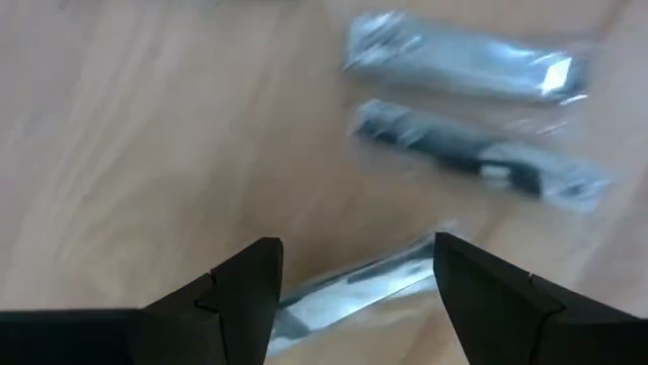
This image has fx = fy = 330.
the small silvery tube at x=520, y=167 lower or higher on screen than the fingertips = Higher.
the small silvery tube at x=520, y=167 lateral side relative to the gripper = Right.
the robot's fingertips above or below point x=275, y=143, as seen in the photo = Below.
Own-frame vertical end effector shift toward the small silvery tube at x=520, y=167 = Up.
